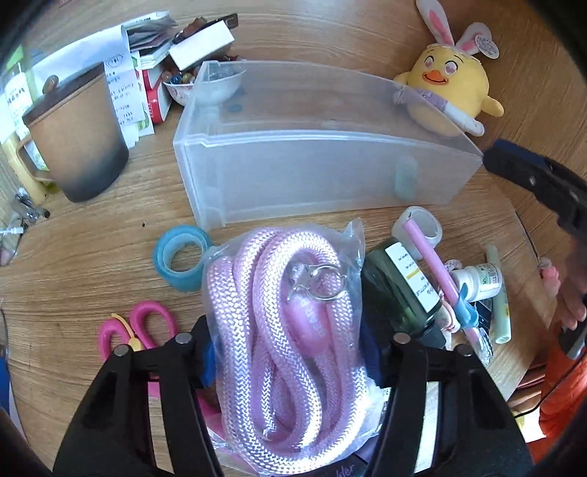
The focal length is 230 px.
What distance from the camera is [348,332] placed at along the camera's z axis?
0.086m

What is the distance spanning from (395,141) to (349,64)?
0.302 metres

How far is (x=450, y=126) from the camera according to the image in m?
0.182

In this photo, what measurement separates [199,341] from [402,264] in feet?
0.345

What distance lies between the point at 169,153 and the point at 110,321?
167 mm

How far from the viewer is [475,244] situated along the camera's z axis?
186 mm

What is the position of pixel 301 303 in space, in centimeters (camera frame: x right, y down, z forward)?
(0.3, 2.8, 9.2)

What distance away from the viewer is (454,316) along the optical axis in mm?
110

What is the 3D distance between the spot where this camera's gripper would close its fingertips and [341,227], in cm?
6.9

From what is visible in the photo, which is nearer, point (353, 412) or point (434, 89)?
point (353, 412)

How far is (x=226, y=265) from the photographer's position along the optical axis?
9.3 centimetres

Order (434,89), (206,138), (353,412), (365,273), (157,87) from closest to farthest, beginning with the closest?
(353,412), (206,138), (365,273), (157,87), (434,89)

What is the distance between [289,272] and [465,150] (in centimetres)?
22.2

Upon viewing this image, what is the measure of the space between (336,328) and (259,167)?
8.8cm

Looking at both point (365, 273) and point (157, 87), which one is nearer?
point (365, 273)

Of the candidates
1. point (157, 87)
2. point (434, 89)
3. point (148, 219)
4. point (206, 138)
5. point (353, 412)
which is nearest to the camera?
point (353, 412)

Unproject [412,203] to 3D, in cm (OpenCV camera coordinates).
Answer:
(11.5, -3.3, 19.5)

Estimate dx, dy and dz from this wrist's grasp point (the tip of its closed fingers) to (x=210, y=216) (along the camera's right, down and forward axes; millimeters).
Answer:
(-54, -49, 10)

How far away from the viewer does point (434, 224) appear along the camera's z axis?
0.156 metres

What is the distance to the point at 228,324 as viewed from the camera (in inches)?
3.24

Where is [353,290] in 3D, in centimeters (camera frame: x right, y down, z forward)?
(2.7, 2.4, 9.7)

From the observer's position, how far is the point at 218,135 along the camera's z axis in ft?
0.305

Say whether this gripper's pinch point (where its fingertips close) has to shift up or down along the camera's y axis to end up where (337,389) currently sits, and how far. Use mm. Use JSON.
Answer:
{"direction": "down", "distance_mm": 29}

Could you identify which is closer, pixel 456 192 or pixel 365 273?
pixel 365 273

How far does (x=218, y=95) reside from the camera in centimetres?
20.5

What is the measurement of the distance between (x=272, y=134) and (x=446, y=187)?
0.591 ft

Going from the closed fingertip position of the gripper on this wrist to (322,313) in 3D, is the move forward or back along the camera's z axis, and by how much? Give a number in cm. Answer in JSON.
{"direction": "back", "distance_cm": 3.9}
